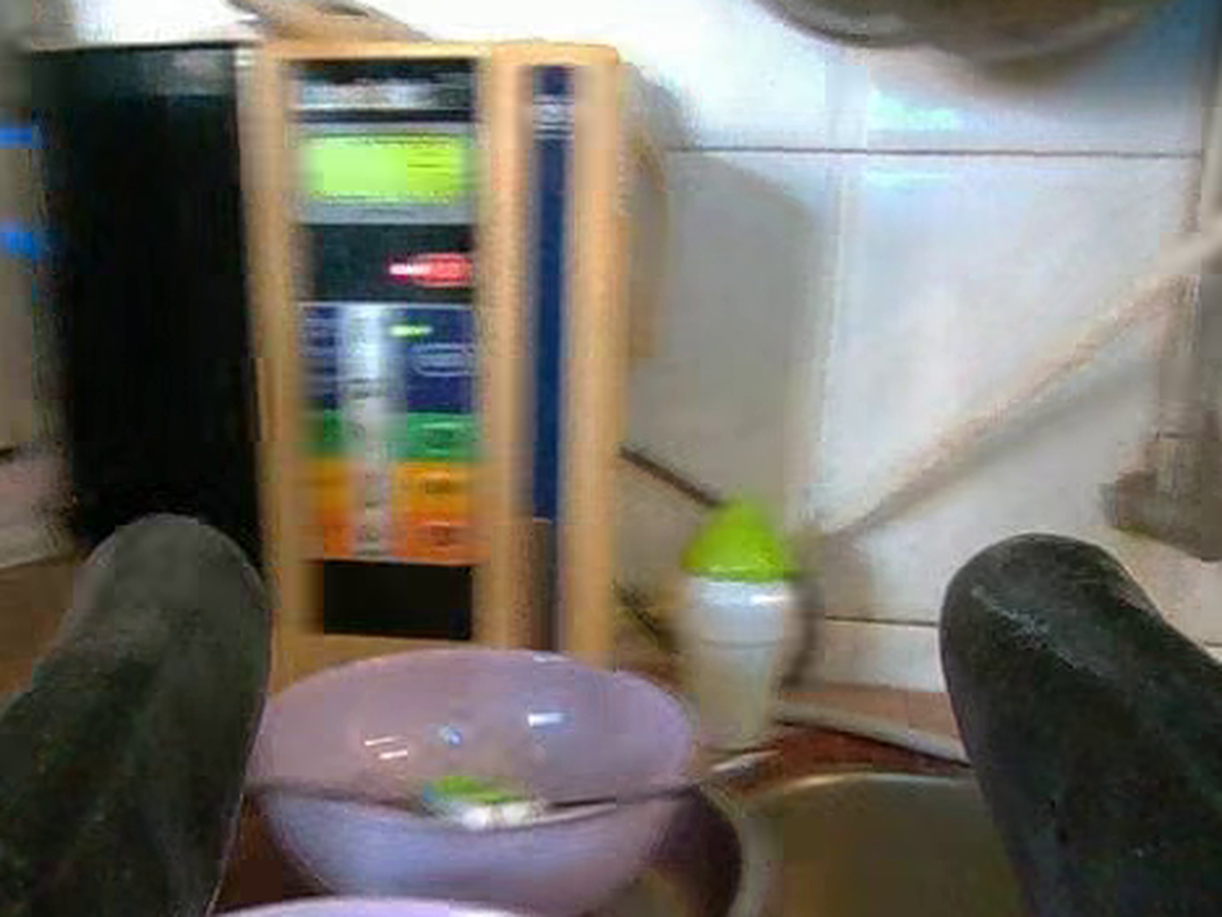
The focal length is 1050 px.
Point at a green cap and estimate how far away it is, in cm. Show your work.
Position in the image: (737, 547)
Edge pixels: (690, 540), (782, 540)
Apparent size = 782 - 690 = 92 px
True size ~ 4.0 cm
Depth = focal length * true size / apparent size = 1050 * 4.0 / 92 = 45.7 cm
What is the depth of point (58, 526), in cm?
35.3
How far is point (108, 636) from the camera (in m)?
0.076
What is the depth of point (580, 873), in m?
0.296
